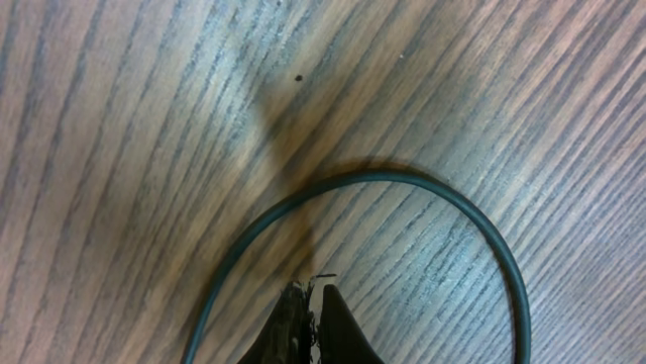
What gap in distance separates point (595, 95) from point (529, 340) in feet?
0.279

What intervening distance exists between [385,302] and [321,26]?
8.9 cm

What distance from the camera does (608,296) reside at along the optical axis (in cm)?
11.3

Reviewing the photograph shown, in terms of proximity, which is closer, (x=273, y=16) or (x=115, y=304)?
(x=273, y=16)

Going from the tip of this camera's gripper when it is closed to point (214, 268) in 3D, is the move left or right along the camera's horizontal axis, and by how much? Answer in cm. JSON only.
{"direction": "left", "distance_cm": 3.5}

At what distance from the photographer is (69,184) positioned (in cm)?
9.9

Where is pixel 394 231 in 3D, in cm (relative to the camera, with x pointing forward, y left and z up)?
(10.5, -2.4, -1.6)

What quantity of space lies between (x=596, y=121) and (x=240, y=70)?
105 millimetres

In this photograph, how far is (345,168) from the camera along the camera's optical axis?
0.099 meters

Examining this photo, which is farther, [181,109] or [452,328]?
[452,328]

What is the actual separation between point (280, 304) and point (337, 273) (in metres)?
0.034

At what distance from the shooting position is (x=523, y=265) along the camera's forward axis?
10.9 cm

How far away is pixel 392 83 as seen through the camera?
0.093 m

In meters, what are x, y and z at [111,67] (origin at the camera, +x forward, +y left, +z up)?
(0.091, 0.058, 0.032)

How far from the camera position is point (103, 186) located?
100mm

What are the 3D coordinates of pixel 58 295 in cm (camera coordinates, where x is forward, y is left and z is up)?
(11.0, 8.9, -3.9)

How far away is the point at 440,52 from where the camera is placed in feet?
0.298

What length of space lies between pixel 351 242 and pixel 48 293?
0.103 m

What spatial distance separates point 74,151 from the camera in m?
0.097

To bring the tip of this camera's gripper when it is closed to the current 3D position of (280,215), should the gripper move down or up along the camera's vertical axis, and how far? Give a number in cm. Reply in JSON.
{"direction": "up", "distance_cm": 2.4}

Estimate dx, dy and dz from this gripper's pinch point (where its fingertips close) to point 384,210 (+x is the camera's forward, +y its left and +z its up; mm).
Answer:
(8, -20, 25)

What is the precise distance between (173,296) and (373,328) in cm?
7.0

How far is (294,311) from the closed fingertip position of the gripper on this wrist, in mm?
22

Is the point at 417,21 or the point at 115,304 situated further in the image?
the point at 115,304

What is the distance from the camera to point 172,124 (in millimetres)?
95
